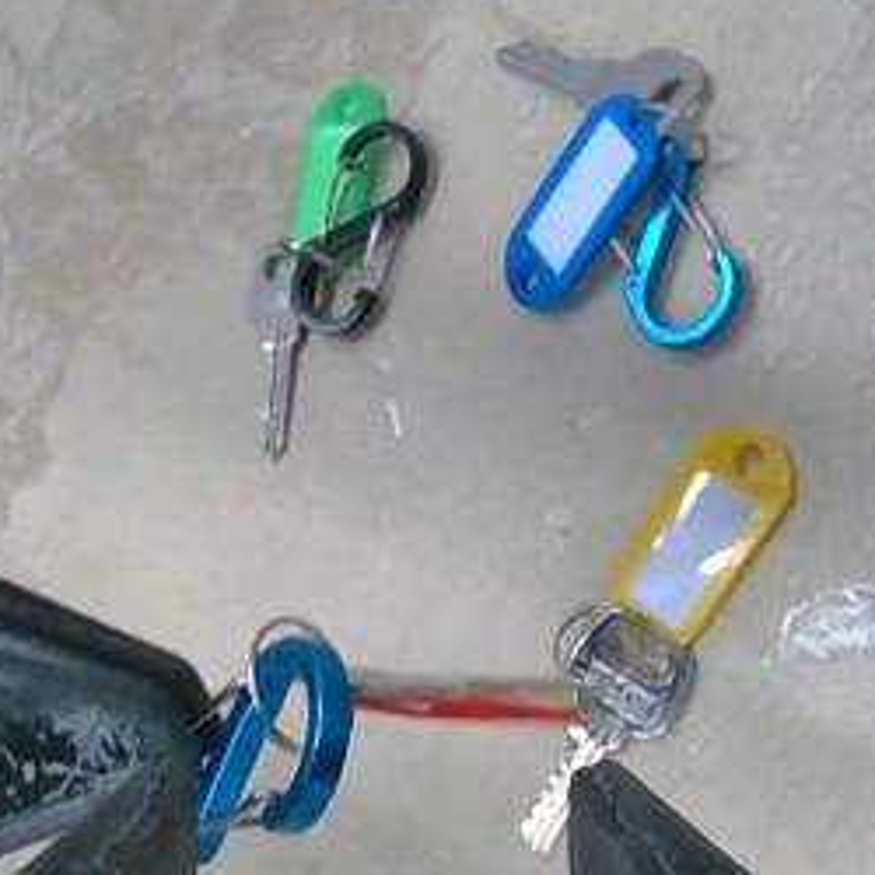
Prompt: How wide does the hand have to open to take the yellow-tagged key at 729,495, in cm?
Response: Looks like 2.2 centimeters.

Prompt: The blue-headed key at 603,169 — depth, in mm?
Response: 279 millimeters, roughly.

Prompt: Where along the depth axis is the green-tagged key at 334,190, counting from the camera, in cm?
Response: 32.7 centimeters, roughly.

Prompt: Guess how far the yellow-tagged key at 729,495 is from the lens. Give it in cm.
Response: Maybe 26.8 centimeters.

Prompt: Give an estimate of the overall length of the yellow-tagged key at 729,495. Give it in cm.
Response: It measures roughly 4.3 centimeters.

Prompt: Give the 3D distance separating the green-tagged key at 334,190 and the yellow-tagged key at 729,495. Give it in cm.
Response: About 12.7 centimeters apart.

